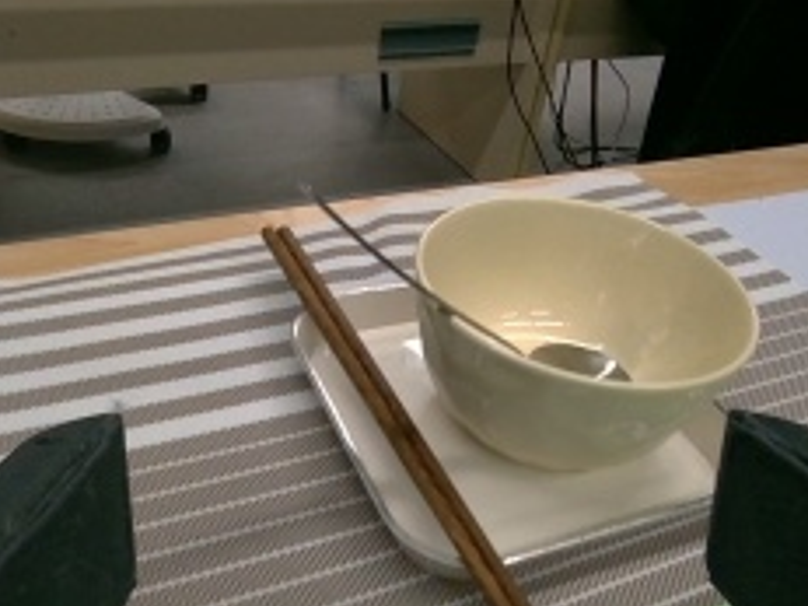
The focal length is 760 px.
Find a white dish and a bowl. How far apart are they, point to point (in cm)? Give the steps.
White dish: pixel (547, 509), depth ~ 27.2 cm
Bowl: pixel (561, 271), depth ~ 31.4 cm
Gap in the image plane ~ 9.5 cm
Depth gap = 31.4 - 27.2 = 4.2 cm
Distance = sqrt(gap in the image plane**2 + depth gap**2) = sqrt(9.5**2 + 4.2**2) = 10.4 cm
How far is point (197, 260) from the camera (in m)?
0.387
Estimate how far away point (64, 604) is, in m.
0.078
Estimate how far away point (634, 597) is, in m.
0.249
